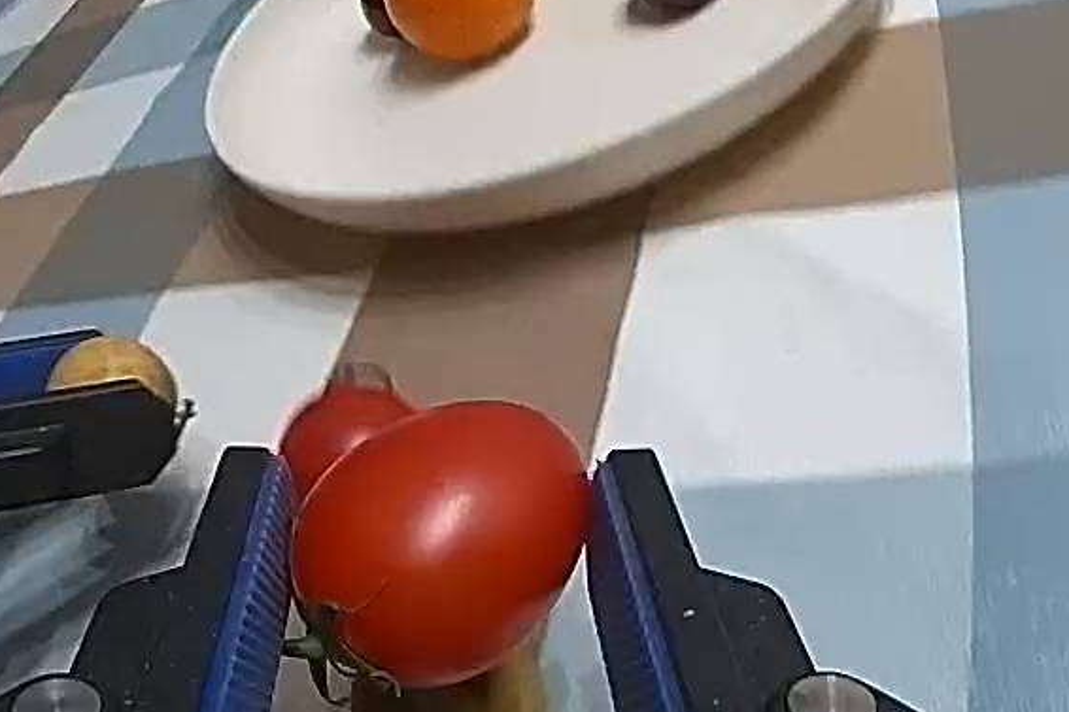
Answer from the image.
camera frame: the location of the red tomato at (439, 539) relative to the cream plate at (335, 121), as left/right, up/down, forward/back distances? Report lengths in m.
0.029 m to the right, 0.058 m down, 0.214 m back
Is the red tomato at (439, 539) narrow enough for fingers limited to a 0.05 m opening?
Yes
